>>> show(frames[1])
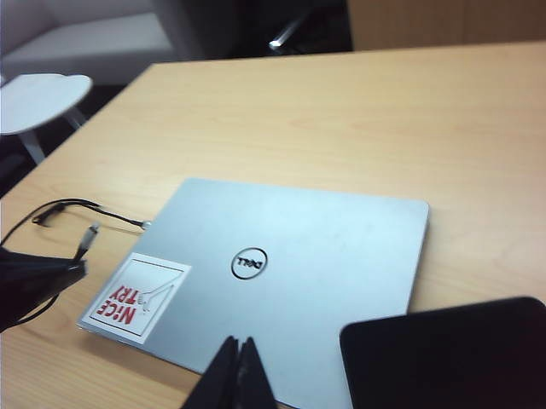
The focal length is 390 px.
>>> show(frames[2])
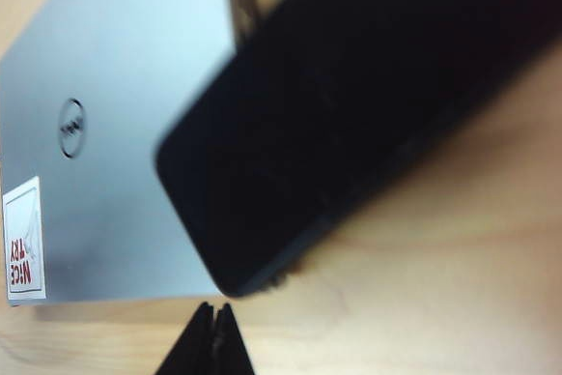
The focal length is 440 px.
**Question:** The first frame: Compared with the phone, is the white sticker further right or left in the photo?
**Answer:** left

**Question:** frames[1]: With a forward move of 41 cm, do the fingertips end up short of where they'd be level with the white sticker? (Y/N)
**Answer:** N

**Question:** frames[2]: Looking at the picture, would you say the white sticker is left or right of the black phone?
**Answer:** left

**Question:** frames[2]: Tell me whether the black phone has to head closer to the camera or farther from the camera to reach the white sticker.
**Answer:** farther

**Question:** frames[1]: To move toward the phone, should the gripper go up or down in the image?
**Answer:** down

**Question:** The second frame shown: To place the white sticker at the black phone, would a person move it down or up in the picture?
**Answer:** up

